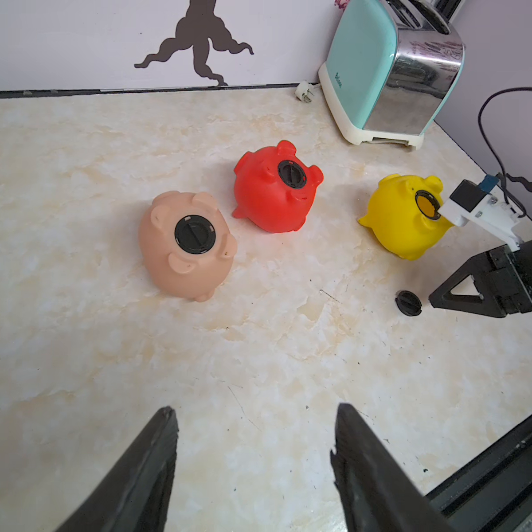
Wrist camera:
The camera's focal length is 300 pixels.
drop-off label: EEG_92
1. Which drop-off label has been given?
EEG_92
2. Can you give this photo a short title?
Robot Grippers and Piggy Banks
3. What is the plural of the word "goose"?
The plural of "goose" is "geese".
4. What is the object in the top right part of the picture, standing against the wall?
It is a mint-green and silver toaster.
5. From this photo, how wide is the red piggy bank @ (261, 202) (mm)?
115
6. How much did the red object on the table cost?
The photo can't tell me its price.
